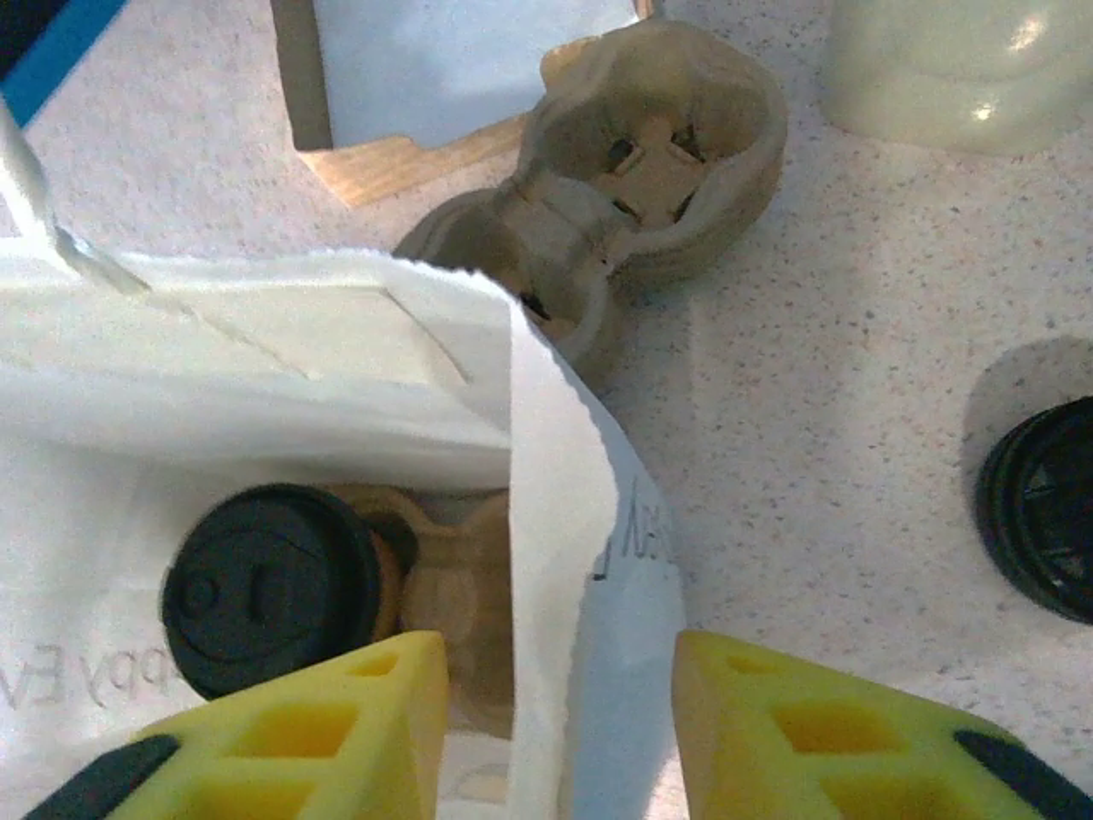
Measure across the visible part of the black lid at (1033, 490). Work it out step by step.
Physical span ~ 7.1 cm
Endpoints: (1033, 417), (1033, 598)
Apparent span = 598 - 417 = 181 px
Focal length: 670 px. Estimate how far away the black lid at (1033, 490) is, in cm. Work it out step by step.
Depth = focal length * physical span / apparent span = 670 * 7.1 / 181 = 26.3 cm
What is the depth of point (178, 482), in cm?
27.6
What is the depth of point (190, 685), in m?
0.25
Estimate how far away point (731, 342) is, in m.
0.34
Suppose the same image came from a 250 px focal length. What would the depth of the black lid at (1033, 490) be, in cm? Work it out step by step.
Depth = focal length * physical span / apparent span = 250 * 7.1 / 181 = 9.8 cm
